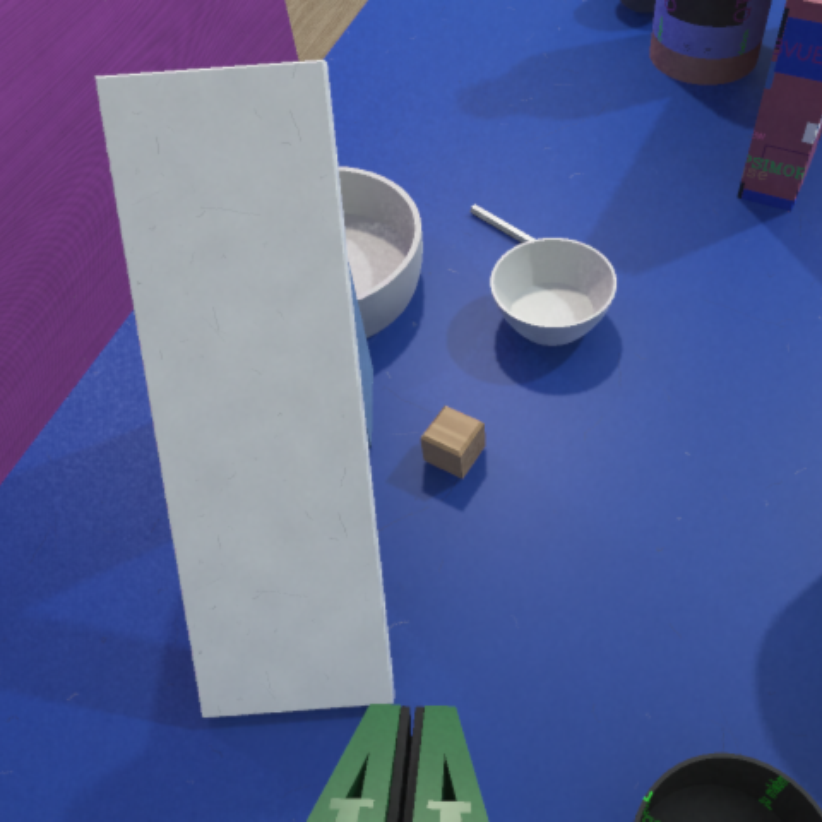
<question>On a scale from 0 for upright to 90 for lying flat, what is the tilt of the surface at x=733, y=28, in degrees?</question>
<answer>About 0 deg.</answer>
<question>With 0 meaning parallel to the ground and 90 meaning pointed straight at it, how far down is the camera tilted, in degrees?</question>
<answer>About 53 deg.</answer>
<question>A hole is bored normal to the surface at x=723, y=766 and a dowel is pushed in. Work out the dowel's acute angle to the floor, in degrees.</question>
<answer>About 3 deg.</answer>
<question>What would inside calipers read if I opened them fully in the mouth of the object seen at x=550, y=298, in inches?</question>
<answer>About 2 in.</answer>
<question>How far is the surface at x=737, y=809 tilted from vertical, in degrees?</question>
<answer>About 90 deg.</answer>
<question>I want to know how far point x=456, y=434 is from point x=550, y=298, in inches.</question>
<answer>About 3 in.</answer>
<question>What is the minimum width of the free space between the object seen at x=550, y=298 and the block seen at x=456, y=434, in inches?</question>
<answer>About 2 in.</answer>
